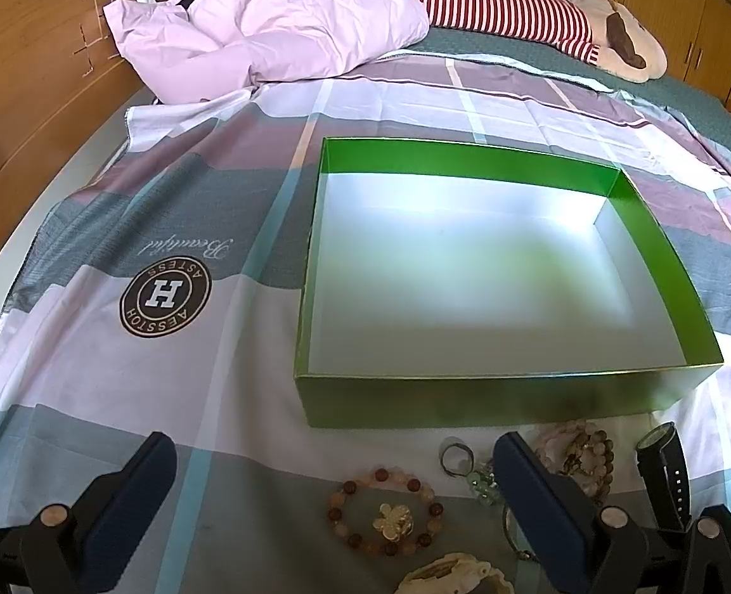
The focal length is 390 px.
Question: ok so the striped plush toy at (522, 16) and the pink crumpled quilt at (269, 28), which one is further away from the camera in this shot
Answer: striped plush toy

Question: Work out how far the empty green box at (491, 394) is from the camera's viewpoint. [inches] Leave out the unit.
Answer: 7.3

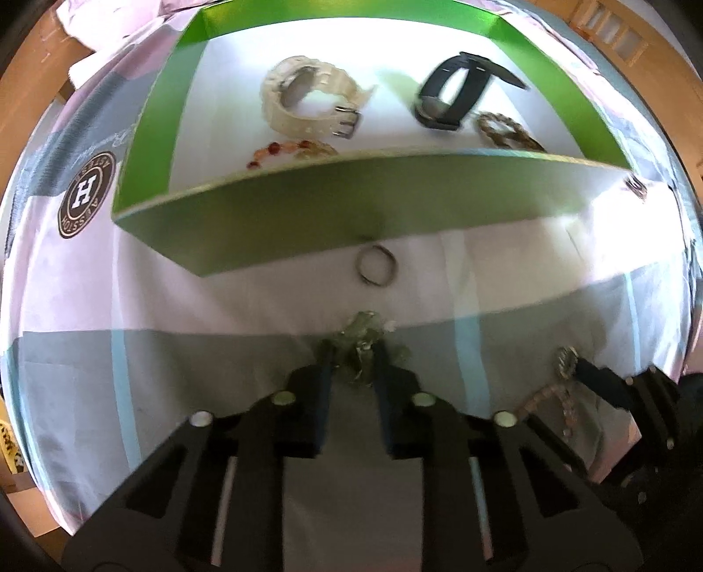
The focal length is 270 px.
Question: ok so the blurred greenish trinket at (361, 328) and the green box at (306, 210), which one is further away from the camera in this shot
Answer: blurred greenish trinket

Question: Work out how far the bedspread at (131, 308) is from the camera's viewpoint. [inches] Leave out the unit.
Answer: 4.7

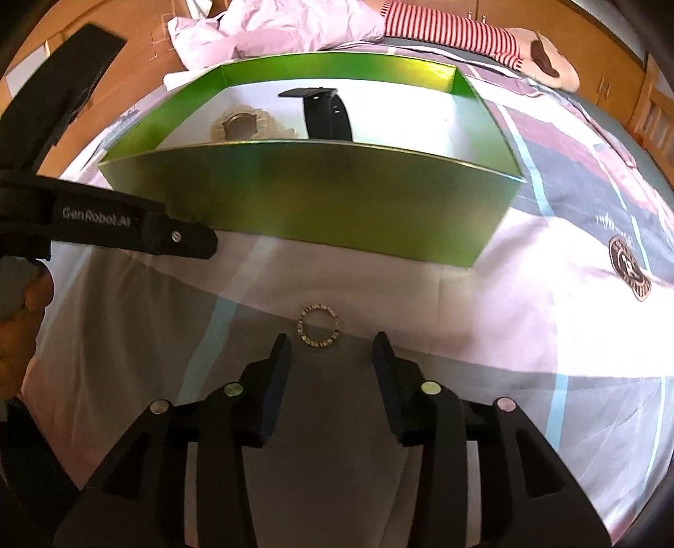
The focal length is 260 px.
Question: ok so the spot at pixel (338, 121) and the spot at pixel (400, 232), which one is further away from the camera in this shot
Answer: spot at pixel (338, 121)

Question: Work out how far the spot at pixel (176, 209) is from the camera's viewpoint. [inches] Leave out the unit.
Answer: 6.2

